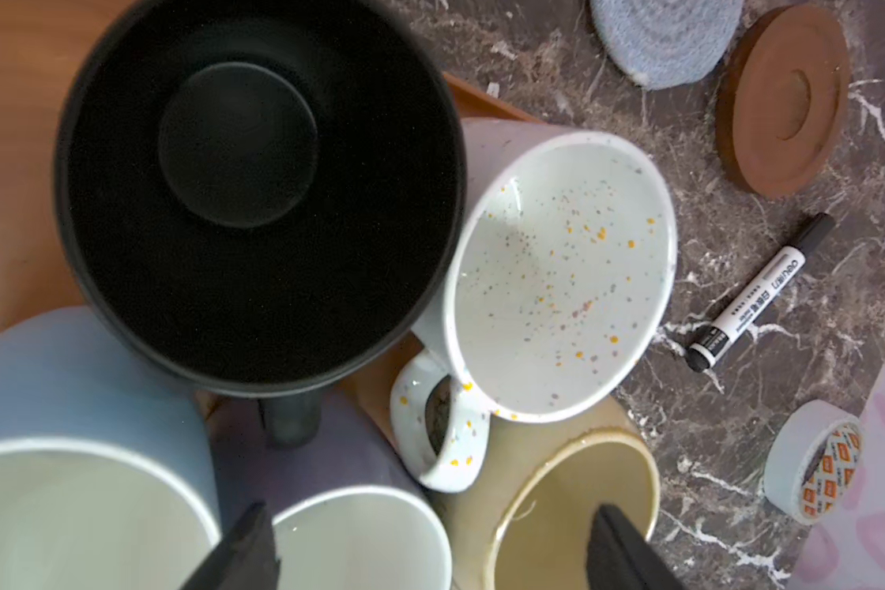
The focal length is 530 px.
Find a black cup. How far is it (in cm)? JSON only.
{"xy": [260, 164], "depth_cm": 20.4}
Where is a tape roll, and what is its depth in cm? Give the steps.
Location: (819, 444)
Edge pixels: (783, 510), (843, 410)
Size in the image = sqrt((843 - 783)**2 + (510 - 410)**2) = 117 px
Physical size ~ 8.8 cm
Distance from the camera = focal length * physical size / size in the image = 530 * 8.8 / 117 = 39.9 cm
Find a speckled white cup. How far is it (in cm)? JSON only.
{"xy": [550, 302], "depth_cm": 22.3}
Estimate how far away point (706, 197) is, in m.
0.33
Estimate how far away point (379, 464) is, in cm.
17.9
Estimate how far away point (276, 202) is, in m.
0.21
